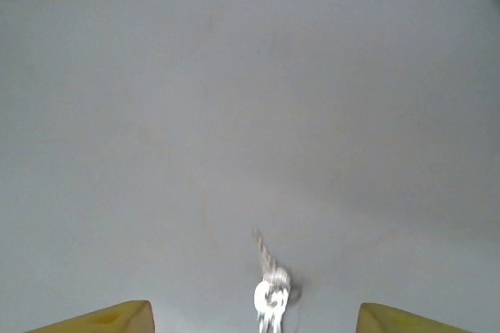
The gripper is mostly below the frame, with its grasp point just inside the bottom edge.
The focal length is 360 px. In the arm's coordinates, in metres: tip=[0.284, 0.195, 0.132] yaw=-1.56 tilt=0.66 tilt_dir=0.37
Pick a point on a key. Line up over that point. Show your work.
Key: at (271, 302)
Where the gripper would land: (306, 279)
Gap right in the picture ≈ -0.020 m
Gap up in the picture ≈ -0.014 m
Picture right, in the arm's axes = (cos(yaw), sin(yaw)) = (cos(-1.56), sin(-1.56)) = (0.011, -1.000)
Picture up, in the arm's axes = (-sin(yaw), cos(yaw)) = (1.000, 0.011)
Move = gap right · picture right + gap up · picture up = -0.020 · (0.011, -1.000) + (-0.014) · (1.000, 0.011) = (-0.014, 0.020) m
Goal = tip + move = (0.284, 0.195) + (-0.014, 0.020) = (0.270, 0.215) m
Length of the move = √((-0.014)² + 0.020²) = 0.024 m
Lined up before the move (within 0.02 m)? 0.024 ≥ 0.02, so no
